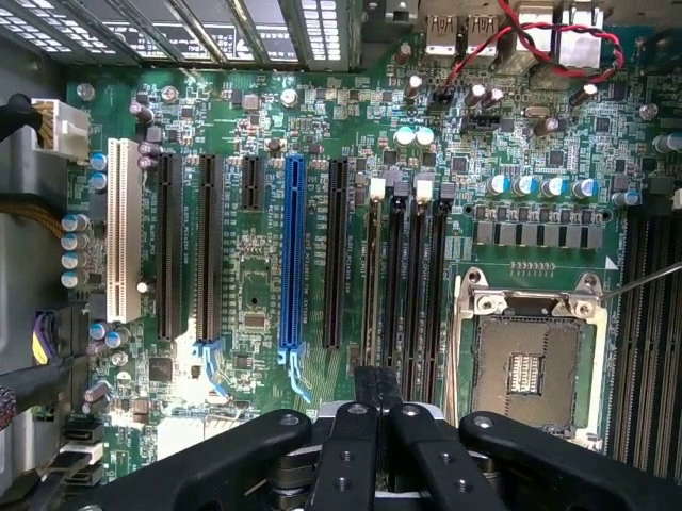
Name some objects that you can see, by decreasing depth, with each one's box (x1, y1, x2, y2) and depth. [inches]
green motherboard: [68, 28, 682, 480]; 7.8 in
black memory slot: [402, 202, 427, 401]; 7.8 in
blue expansion slot: [278, 155, 310, 402]; 7.8 in
black expansion slot: [324, 158, 348, 348]; 7.8 in
black expansion slot: [196, 154, 223, 341]; 7.7 in
black expansion slot: [156, 154, 183, 341]; 7.6 in
black expansion slot: [362, 200, 381, 366]; 7.6 in
black expansion slot: [242, 155, 265, 212]; 7.6 in
black memory slot: [381, 197, 406, 368]; 7.6 in
white expansion slot: [107, 138, 143, 323]; 7.5 in
black expansion slot: [422, 198, 453, 403]; 7.5 in
white power connector: [32, 98, 91, 161]; 7.2 in

